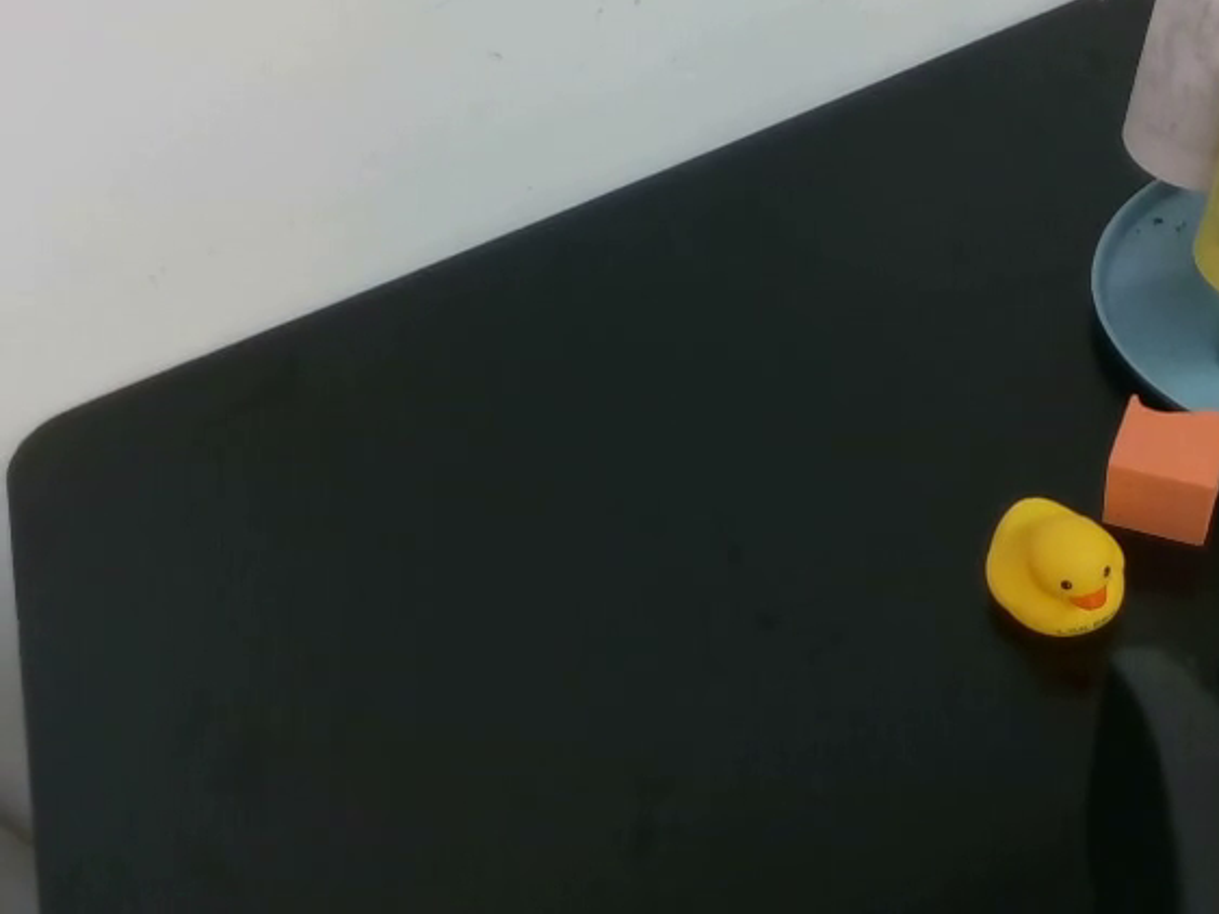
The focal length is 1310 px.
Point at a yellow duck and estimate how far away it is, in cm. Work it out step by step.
Pixel: (1055, 568)
Endpoints: (991, 539), (1119, 603)
Span in pixels = √((1119 − 991)² + (603 − 539)²) = 143 px
True span ≈ 4.9 cm
Distance from the camera = focal length × true span / span in pixels = 1310 × 4.9 / 143 = 44.9 cm
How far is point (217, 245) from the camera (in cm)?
62.5
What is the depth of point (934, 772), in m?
0.443
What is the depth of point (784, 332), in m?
0.605
